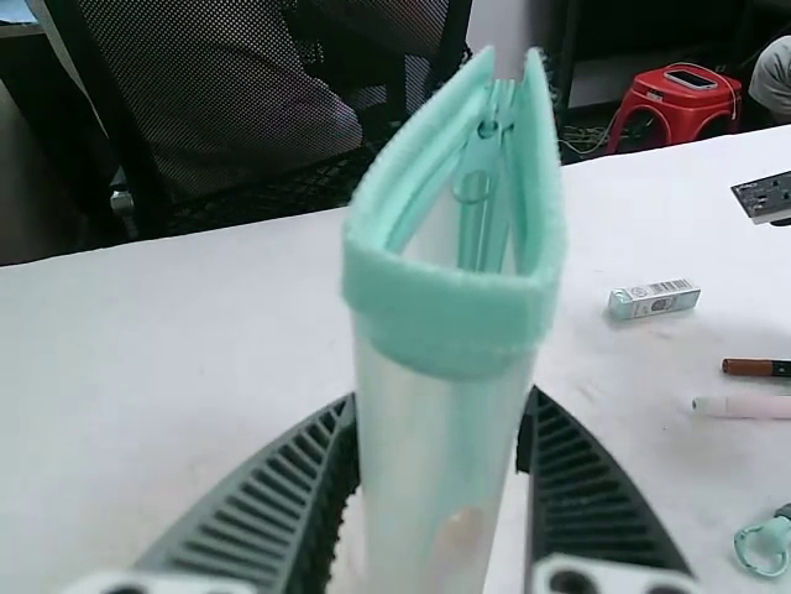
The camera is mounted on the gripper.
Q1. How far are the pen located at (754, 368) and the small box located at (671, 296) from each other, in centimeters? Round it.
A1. 7

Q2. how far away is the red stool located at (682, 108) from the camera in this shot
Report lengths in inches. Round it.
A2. 53

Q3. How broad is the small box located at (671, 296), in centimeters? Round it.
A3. 2

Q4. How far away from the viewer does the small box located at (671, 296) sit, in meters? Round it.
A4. 0.37

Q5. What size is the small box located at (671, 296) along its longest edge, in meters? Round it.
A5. 0.06

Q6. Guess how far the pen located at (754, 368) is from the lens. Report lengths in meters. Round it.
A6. 0.33

